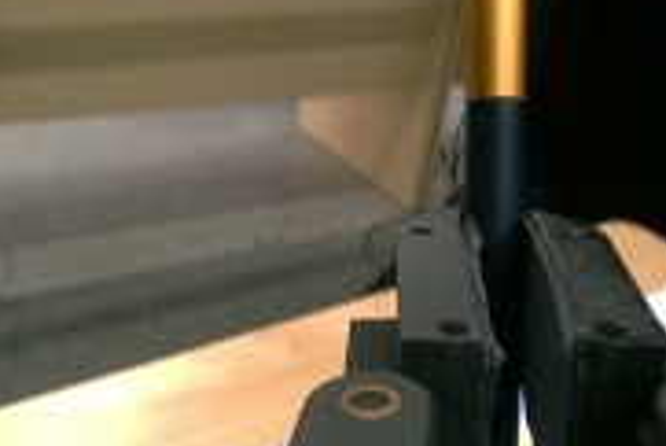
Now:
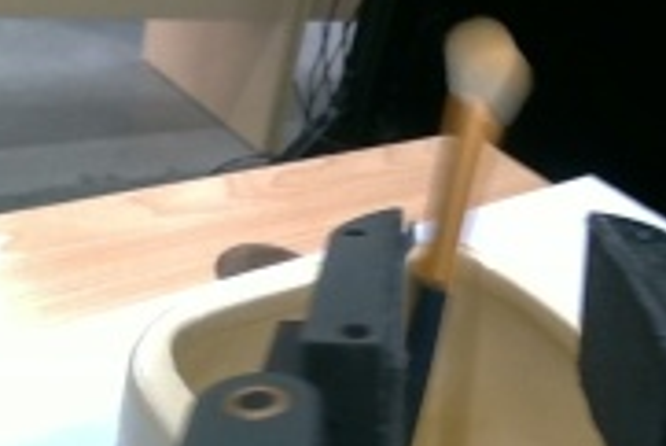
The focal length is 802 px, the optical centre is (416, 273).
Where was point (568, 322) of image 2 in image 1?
out of view
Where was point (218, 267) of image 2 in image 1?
hidden
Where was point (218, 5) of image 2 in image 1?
[372, 79]
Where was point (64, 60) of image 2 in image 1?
[233, 134]
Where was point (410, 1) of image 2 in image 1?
[552, 70]
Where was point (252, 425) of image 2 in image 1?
on the gripper
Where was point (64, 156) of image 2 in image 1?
[239, 223]
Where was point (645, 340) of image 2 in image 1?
on the gripper
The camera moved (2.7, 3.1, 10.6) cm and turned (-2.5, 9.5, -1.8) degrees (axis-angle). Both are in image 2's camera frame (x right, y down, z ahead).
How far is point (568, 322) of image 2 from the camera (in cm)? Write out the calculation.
Match in image 1: out of view, so can't triangulate
Depth ≈ 15.4 cm
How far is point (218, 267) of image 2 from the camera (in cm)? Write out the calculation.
Match in image 1: hidden, so can't triangulate
Depth ≈ 36.7 cm
